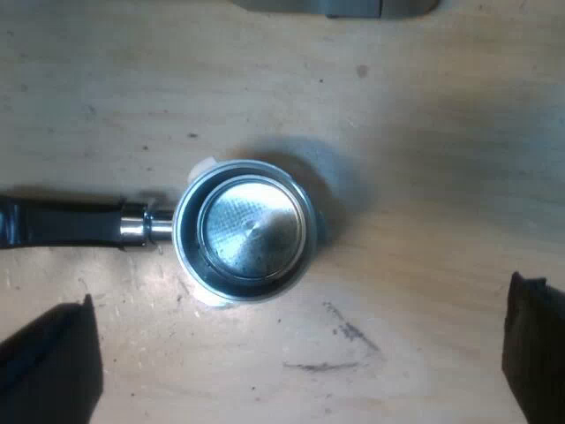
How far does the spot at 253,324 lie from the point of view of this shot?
26.4 cm
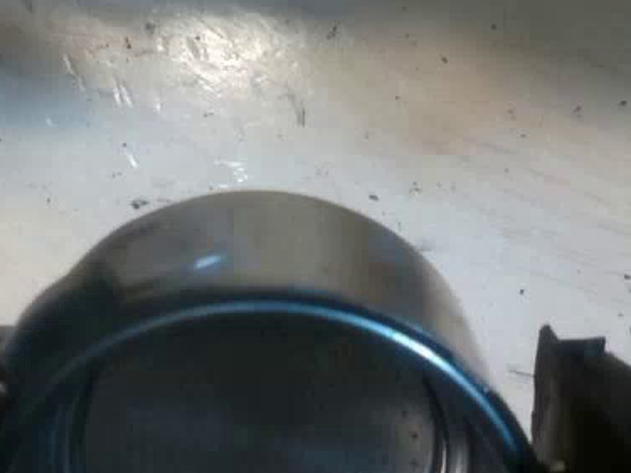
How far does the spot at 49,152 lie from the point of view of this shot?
26.2 cm
